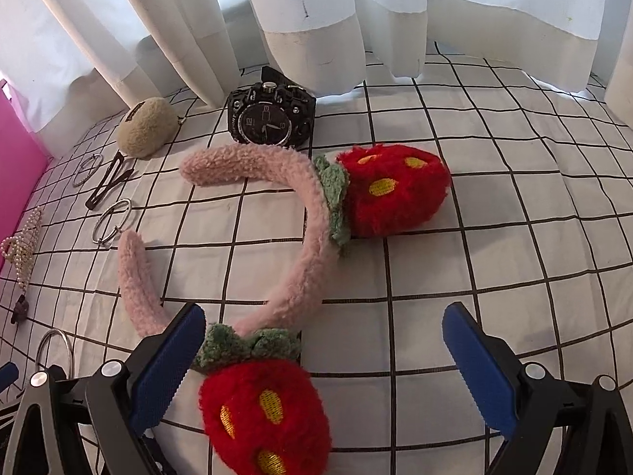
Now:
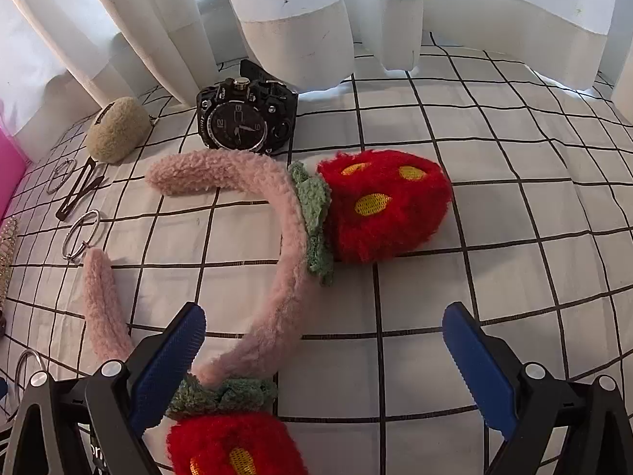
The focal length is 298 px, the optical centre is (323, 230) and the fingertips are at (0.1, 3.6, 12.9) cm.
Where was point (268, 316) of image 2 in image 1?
[297, 275]
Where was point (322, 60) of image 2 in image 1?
[337, 68]
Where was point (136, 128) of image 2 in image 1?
[166, 126]
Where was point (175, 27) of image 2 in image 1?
[203, 35]
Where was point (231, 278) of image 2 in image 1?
[259, 254]
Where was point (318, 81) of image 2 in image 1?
[334, 87]
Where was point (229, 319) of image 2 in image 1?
[256, 289]
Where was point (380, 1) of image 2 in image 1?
[389, 15]
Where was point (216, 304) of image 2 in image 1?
[245, 276]
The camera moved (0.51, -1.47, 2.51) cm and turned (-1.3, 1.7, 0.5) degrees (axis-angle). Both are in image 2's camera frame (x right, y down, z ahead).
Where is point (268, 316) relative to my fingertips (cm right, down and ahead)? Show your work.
Same point in image 1: (297, 275)
Lens distortion: small
With the camera's turn undone = (297, 275) rotated by (1.3, -1.7, -0.5) degrees = (289, 268)
Parallax in y = 268 − 316 = -48 px
Pixels from centre = 268 − 230 = 38 px
Depth = (focal length × move down − pixels from centre × move ahead) / parallax = (298 × (-1.47) − 38 × 2.51) / (-48) = (-438.06 − 95.38) / (-48) = -533.44 / (-48) = 11.1 cm
Right of the camera = (x − centre x) × depth / focal length = (268 − 323) × 11.1 / 298 = -2.0 cm
Down from the camera = (y − centre y) × depth / focal length = (316 − 230) × 11.1 / 298 = 3.2 cm
From the fingertips = (right, down, depth) − fingertips = (-2.0, 3.2, 11.1) − (0.1, 3.6, 12.9) = (-2.1, -0.4, -1.8) cm
Between the fingers? maybe
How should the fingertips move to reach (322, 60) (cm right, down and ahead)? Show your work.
Same point in image 1: (337, 68)
Lens distortion: too large to triangulate
Estimated depth ≈ 19.1 cm
Right of the camera ≈ -0.1 cm
Down from the camera ≈ -12.3 cm
From the fingertips = (right, down, depth) − fingertips = (-0.1, -12.3, 19.1) − (0.1, 3.6, 12.9) = (-0.2, -15.9, 6.2) cm
Between the fingers? no
